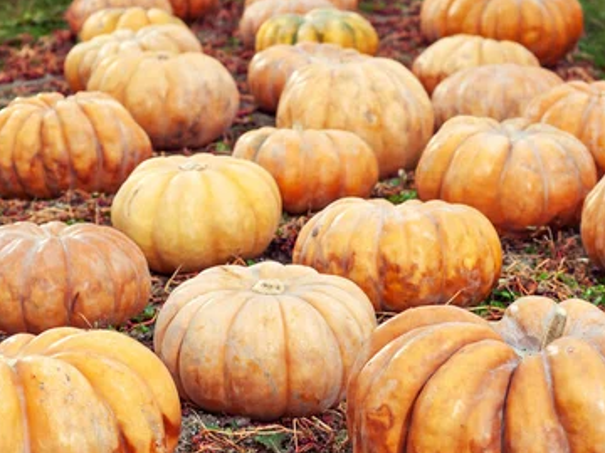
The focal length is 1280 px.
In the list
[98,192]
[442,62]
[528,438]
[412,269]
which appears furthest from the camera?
[442,62]

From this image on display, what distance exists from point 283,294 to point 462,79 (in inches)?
118

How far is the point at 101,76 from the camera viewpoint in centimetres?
707

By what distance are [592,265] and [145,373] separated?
254 centimetres

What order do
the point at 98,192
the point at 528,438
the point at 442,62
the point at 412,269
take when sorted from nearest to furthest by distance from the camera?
the point at 528,438, the point at 412,269, the point at 98,192, the point at 442,62

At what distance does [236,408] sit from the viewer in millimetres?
4077

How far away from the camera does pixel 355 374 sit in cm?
345

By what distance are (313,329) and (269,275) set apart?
41cm

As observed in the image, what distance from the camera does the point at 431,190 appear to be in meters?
5.73

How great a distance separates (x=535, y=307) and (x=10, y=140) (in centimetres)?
331

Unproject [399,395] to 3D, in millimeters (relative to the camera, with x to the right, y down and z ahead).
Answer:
(243, 424, 3210)

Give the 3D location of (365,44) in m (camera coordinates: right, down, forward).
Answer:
(0.40, -1.17, 8.27)

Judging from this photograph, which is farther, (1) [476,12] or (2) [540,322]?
(1) [476,12]

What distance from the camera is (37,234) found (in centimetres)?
476

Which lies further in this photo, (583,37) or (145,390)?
(583,37)

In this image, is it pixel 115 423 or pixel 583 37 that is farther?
pixel 583 37

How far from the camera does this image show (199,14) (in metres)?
10.1

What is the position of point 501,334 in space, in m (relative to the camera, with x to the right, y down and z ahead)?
(0.53, 0.29, 3.38)

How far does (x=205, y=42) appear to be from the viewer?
9.44m

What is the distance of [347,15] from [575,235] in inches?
126

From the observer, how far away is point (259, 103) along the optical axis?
7.59m

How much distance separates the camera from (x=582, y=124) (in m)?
6.01

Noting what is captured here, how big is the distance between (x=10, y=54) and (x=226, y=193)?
4.36 meters
